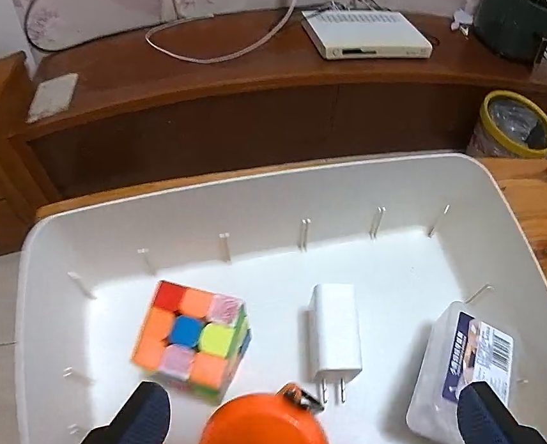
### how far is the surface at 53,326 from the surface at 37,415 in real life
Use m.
0.063 meters

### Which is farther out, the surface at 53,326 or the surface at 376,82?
The surface at 376,82

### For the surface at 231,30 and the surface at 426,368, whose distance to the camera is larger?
The surface at 231,30

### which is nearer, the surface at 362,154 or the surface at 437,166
The surface at 437,166

